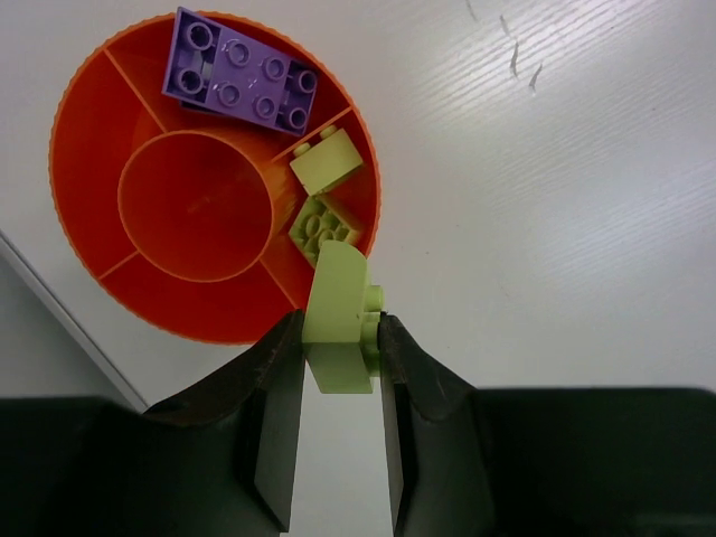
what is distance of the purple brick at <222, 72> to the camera 172 mm
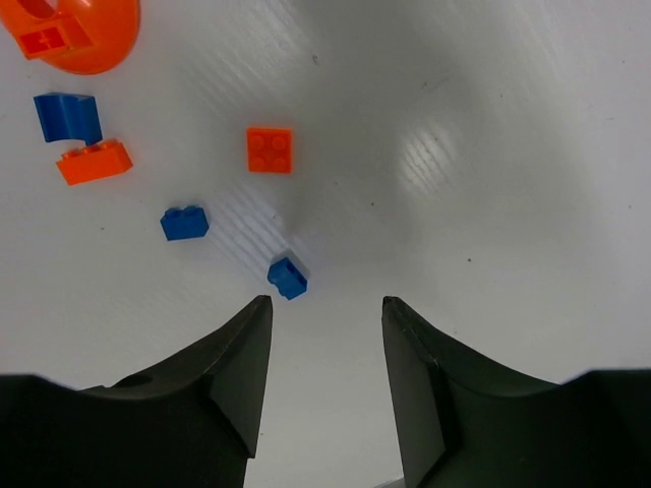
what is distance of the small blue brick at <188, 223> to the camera 159 mm
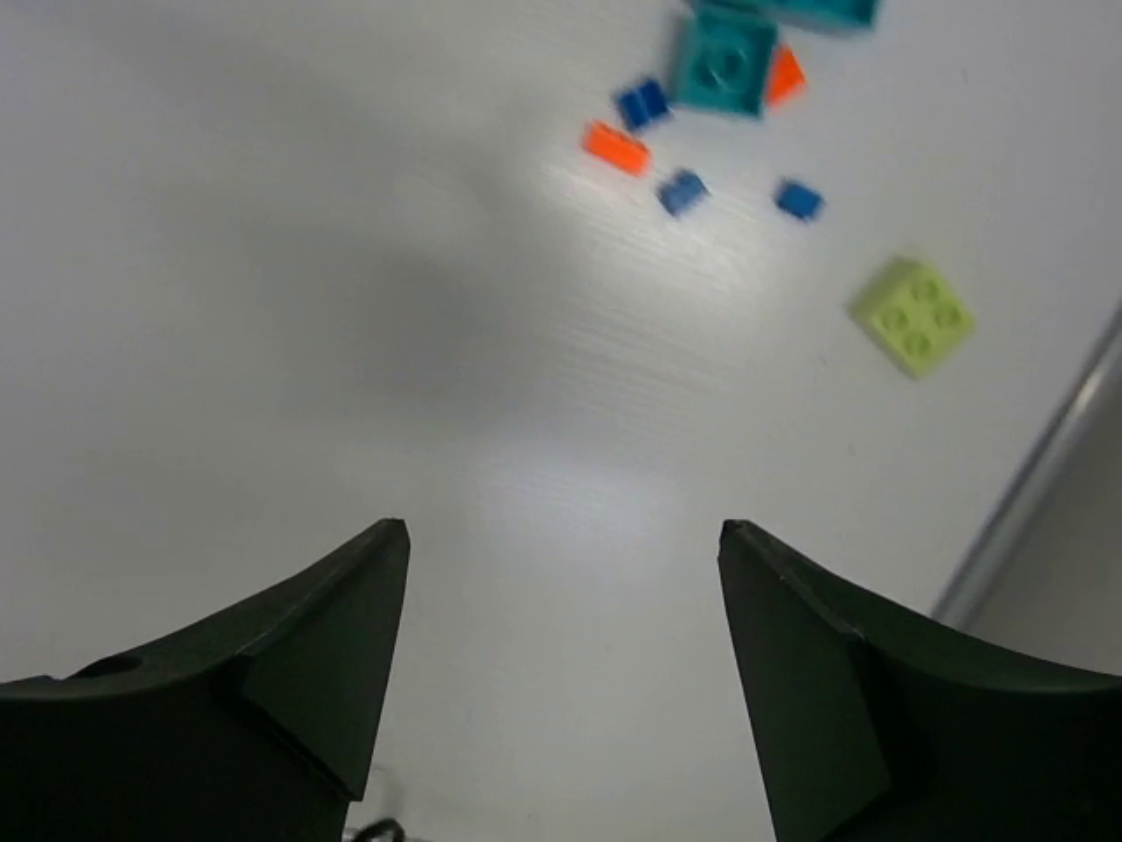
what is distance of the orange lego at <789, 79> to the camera 261 mm
